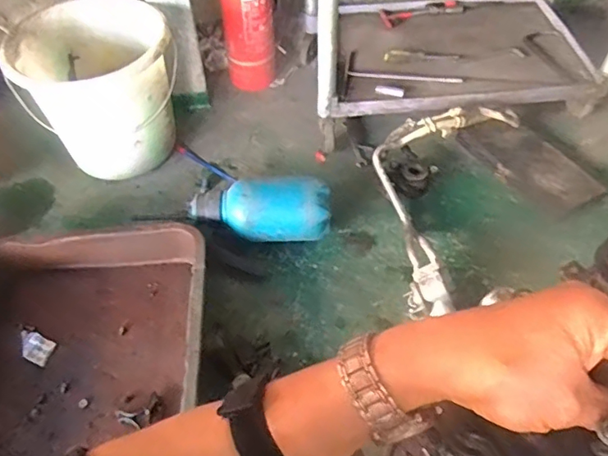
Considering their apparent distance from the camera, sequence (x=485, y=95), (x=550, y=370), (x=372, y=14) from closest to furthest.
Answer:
(x=550, y=370) → (x=485, y=95) → (x=372, y=14)

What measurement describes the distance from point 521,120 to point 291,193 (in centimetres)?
63.2

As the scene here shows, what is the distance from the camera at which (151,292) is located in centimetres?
101.5

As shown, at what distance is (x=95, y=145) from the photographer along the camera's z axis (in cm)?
117.1

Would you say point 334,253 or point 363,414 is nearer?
point 363,414

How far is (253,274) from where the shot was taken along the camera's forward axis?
1.051m

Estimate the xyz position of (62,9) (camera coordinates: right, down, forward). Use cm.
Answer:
(-51.4, -46.5, 111.1)

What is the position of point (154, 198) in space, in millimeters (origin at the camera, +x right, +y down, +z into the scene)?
(-337, -66, 1185)

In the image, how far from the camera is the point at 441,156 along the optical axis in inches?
48.71

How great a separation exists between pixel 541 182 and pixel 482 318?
0.975 metres

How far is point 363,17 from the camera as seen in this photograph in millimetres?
1383

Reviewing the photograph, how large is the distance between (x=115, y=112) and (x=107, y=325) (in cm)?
43.4

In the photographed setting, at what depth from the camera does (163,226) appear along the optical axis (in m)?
1.012

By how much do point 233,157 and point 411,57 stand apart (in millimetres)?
492

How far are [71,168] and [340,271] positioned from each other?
0.674 m

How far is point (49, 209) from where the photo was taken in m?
1.174

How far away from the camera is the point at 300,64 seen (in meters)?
1.426

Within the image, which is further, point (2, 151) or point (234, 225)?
point (2, 151)

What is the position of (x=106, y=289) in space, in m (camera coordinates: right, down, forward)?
(-0.372, 0.116, 0.990)

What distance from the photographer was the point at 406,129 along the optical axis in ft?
3.799

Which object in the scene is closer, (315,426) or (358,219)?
(315,426)

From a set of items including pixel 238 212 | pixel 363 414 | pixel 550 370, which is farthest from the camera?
pixel 238 212

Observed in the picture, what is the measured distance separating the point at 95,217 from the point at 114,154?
0.153m
